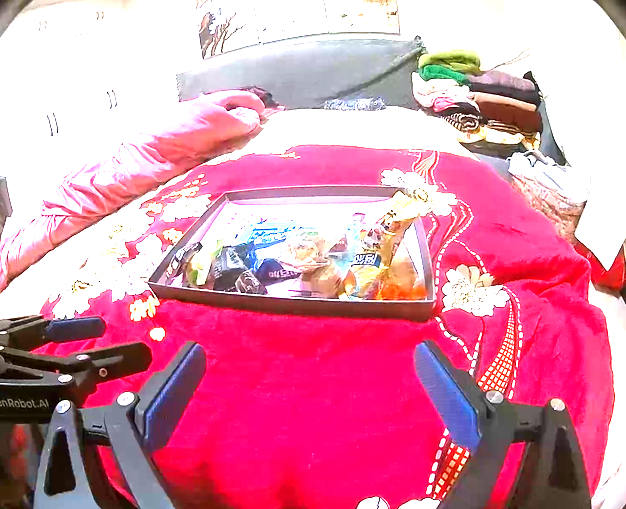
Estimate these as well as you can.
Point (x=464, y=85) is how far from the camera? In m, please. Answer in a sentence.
From where the picture was taken, point (x=464, y=85) is about 1.222 metres away.

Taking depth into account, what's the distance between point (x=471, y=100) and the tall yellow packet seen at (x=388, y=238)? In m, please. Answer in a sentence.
From point (x=471, y=100) to the tall yellow packet seen at (x=388, y=238) it is 1.691 metres.

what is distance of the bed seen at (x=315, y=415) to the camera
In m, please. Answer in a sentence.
The bed seen at (x=315, y=415) has a depth from the camera of 0.162 metres.

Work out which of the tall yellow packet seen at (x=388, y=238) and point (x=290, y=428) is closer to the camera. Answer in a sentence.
Depth-wise, of the tall yellow packet seen at (x=388, y=238) and point (x=290, y=428), the nearer is point (x=290, y=428).

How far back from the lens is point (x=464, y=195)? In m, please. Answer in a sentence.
Point (x=464, y=195) sits 0.390 metres from the camera.

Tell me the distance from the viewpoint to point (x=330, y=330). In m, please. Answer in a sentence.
The distance from the camera to point (x=330, y=330) comes out to 0.210 metres.

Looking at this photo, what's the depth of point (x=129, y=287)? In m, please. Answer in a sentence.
Measured from the camera, point (x=129, y=287) is 0.271 metres away.

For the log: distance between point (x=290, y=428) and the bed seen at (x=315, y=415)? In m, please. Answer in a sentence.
From point (x=290, y=428) to the bed seen at (x=315, y=415) it is 0.021 metres.

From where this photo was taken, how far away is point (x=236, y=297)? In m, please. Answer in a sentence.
The depth of point (x=236, y=297) is 0.230 metres.

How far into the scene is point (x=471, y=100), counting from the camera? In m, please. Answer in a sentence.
The estimated depth of point (x=471, y=100) from the camera is 1.208 metres.

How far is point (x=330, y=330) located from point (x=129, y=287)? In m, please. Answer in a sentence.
From point (x=330, y=330) to point (x=129, y=287) it is 0.259 metres.

